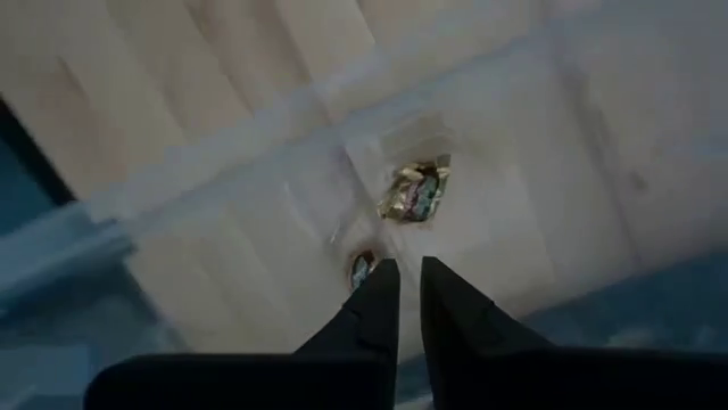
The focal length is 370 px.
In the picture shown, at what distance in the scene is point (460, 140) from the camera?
8.92 inches

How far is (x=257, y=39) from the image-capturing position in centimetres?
22.2

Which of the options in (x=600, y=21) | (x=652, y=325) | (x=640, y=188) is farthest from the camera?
(x=652, y=325)

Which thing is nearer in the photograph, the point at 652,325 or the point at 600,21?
the point at 600,21

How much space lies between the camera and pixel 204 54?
0.229 m

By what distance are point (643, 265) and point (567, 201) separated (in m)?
0.068

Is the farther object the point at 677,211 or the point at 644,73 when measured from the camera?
the point at 677,211

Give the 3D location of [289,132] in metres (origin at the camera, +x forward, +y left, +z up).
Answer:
(0.237, 0.050, 0.048)

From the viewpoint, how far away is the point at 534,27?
20.4 cm

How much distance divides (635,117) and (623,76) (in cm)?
2.5

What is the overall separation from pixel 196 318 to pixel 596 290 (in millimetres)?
293

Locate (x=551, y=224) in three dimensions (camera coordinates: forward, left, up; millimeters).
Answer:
(236, -117, -11)

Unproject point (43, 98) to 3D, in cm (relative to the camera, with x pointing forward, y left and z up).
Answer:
(24.9, 22.0, 7.4)

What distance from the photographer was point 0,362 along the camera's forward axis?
0.329 m

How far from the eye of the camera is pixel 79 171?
26.3cm

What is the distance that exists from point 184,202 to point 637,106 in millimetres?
293

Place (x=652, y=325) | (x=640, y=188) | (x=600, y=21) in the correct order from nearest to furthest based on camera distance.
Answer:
(x=600, y=21)
(x=640, y=188)
(x=652, y=325)

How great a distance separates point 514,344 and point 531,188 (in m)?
0.192

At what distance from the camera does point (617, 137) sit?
0.216m

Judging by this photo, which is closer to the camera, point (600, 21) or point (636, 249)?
point (600, 21)

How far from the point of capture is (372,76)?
0.222m

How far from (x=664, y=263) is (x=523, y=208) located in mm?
99

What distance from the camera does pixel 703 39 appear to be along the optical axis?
197 millimetres
